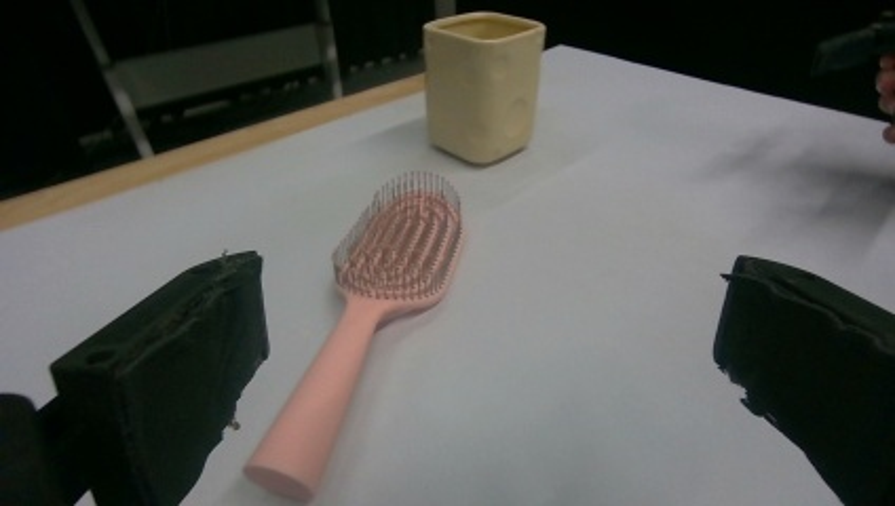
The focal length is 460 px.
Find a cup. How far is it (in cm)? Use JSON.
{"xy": [484, 85], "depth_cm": 36.8}
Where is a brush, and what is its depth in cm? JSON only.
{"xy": [370, 306], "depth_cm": 25.2}
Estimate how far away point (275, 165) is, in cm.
42.4
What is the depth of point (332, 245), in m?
0.33
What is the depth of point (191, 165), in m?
0.46
